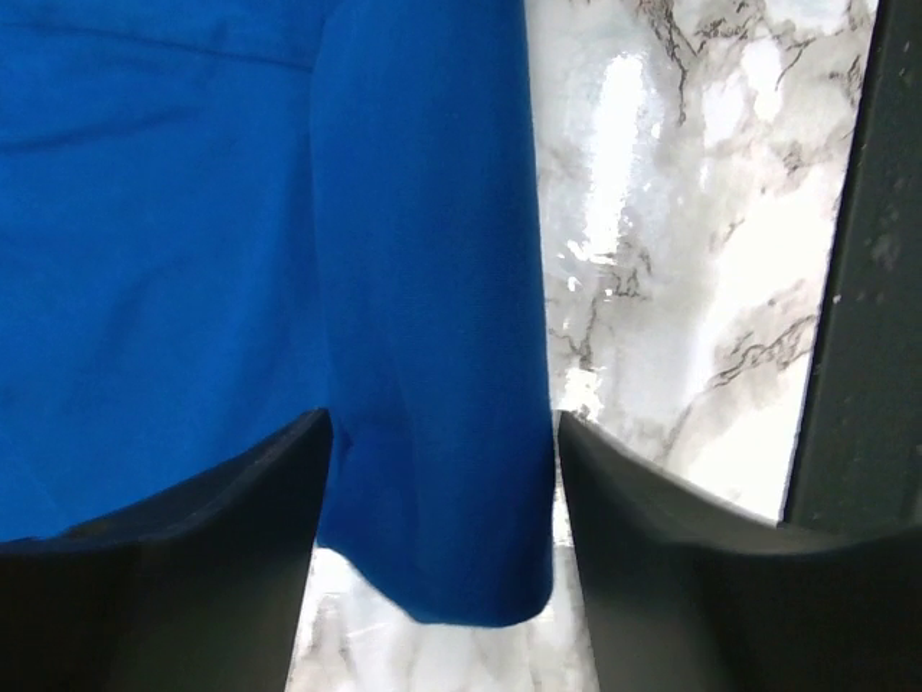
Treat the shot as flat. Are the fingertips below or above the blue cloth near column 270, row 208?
below

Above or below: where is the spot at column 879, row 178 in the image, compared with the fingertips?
above

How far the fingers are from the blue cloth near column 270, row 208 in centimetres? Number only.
9.3

